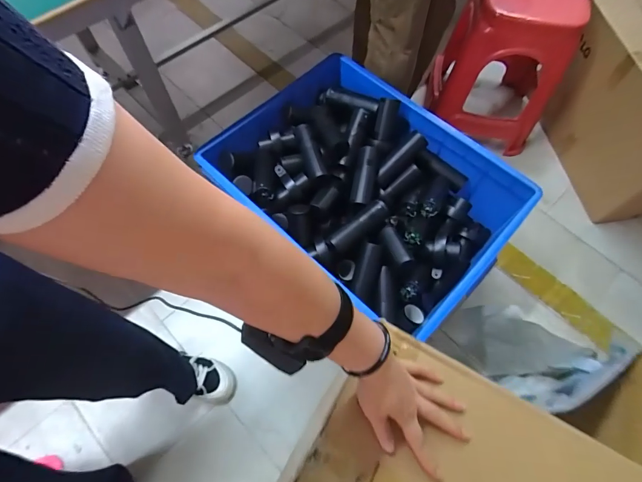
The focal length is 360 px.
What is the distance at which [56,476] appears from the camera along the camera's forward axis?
2.172ft

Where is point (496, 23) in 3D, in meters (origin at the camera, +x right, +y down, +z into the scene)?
(0.521, -0.645, 1.077)

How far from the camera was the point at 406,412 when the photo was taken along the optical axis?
1.309ft

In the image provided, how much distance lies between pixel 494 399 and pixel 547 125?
1389mm

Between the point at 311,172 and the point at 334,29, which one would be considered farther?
the point at 334,29

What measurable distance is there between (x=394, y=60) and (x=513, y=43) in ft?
1.224

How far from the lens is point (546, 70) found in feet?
3.762

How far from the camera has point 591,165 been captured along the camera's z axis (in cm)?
133.4

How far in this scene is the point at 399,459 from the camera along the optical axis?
0.409m

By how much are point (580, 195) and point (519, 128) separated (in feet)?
1.213

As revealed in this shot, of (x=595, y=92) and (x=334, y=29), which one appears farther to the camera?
(x=334, y=29)

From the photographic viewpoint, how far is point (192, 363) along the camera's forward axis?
0.984 metres

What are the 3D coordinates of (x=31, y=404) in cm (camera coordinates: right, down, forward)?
(-77.1, 43.6, 96.4)

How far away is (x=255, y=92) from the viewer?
60.91 inches

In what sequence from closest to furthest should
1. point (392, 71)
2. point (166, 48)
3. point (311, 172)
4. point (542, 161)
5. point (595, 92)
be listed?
point (311, 172) < point (392, 71) < point (595, 92) < point (542, 161) < point (166, 48)

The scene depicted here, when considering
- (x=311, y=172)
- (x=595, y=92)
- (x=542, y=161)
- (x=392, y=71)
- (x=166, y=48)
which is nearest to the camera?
(x=311, y=172)

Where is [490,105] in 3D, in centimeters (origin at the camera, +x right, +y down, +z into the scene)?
(72.2, -58.0, 154.5)

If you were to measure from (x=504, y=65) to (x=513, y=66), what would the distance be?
5.8 centimetres

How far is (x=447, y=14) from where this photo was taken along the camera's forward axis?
1219mm

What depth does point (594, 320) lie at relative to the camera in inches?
45.66

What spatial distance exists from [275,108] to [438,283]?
2.144 feet

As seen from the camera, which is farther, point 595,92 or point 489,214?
point 595,92

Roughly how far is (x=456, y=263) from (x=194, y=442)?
84.4 cm
